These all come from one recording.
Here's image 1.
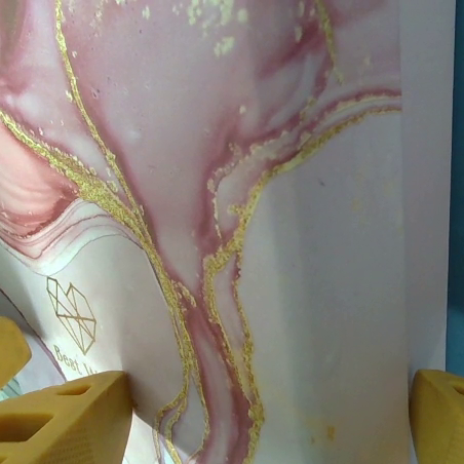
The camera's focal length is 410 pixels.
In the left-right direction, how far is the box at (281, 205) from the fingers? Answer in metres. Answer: 0.001 meters to the right
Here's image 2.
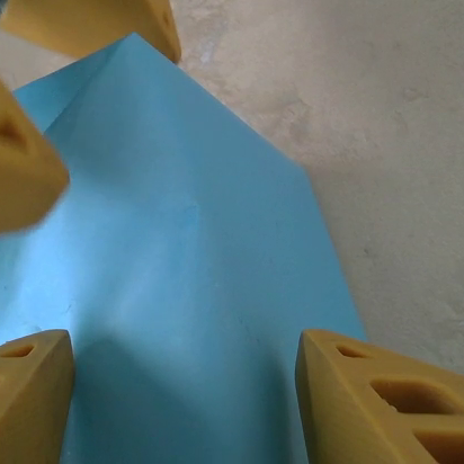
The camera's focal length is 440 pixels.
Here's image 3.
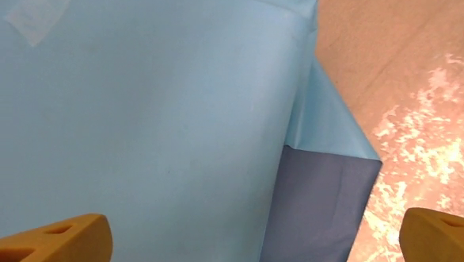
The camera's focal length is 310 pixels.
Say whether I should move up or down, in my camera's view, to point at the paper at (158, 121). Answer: up
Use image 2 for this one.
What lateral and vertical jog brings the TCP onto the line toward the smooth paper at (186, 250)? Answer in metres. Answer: 0.000 meters to the left / 0.013 meters up
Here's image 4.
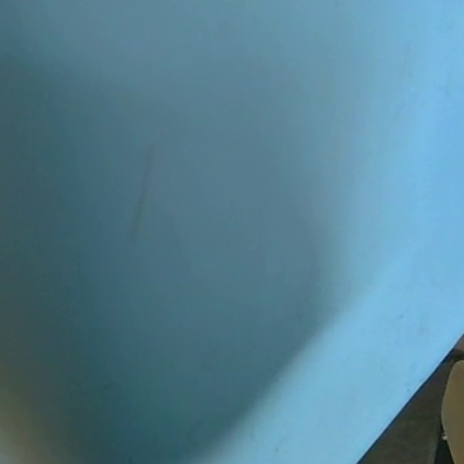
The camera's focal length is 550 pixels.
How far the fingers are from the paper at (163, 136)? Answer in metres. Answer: 0.047 meters
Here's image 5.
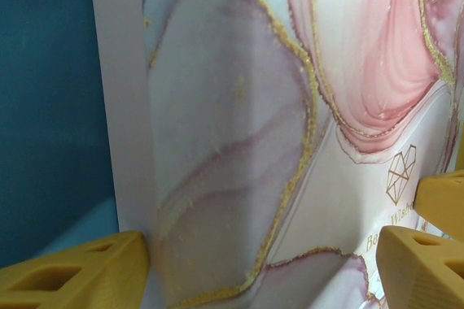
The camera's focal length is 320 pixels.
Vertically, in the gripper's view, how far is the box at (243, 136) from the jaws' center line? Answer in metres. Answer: 0.047 meters up
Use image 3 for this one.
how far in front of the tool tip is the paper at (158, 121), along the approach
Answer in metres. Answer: 0.029 meters
